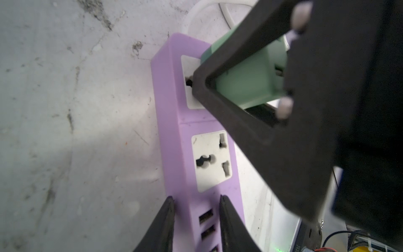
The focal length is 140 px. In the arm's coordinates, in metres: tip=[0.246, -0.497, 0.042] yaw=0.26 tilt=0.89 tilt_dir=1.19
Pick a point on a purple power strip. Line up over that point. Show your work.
Purple power strip: at (172, 131)
Spot straight below the gripper: (197, 206)
Gap right in the image ≈ -0.019 m
Gap up in the image ≈ 0.045 m
Image right, in the arm's axes = (cos(yaw), sin(yaw)) = (cos(0.26), sin(0.26)) = (0.966, 0.257)
Image up, in the arm's axes = (-sin(yaw), cos(yaw)) = (-0.257, 0.966)
Move = gap right × image right + gap up × image up = -0.019 × (0.966, 0.257) + 0.045 × (-0.257, 0.966) = (-0.030, 0.039) m
Target = tip + move = (0.246, -0.497) + (-0.030, 0.039) = (0.216, -0.458) m
Distance to move = √((-0.030)² + 0.039²) = 0.049 m
Lined up before the move (within 0.02 m)? 0.049 ≥ 0.02, so no
